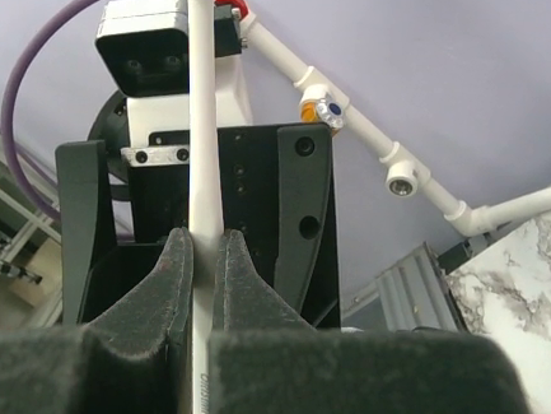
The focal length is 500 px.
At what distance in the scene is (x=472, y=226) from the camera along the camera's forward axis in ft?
2.246

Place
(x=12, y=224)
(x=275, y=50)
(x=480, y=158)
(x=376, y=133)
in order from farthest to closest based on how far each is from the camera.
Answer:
1. (x=12, y=224)
2. (x=480, y=158)
3. (x=376, y=133)
4. (x=275, y=50)

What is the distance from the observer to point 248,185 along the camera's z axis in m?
0.219

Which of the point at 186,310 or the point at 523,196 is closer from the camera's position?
the point at 186,310

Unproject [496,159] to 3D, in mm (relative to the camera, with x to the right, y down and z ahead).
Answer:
(292, -63, 682)

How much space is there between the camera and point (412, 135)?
0.666 metres

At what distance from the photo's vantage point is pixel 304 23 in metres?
0.591

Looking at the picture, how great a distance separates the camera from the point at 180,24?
19.7 cm

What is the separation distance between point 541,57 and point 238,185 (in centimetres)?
54.1

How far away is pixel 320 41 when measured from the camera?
0.603m

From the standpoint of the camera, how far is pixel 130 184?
0.233 meters

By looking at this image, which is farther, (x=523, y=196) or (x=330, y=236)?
(x=523, y=196)

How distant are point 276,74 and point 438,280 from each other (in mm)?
349

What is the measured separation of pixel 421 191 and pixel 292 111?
20.1cm

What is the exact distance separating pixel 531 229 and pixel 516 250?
0.103ft

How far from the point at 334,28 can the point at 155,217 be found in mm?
440

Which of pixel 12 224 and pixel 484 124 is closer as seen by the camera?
pixel 484 124

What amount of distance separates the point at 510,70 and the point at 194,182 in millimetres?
596

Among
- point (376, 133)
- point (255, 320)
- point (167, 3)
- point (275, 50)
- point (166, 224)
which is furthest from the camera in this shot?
point (376, 133)

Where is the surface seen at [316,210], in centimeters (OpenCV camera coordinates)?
(1.6, 0.1, 19.7)

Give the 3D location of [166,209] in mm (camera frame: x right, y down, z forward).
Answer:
(-52, 1, 233)

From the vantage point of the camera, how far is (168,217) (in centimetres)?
23.4

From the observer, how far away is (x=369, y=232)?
757 millimetres
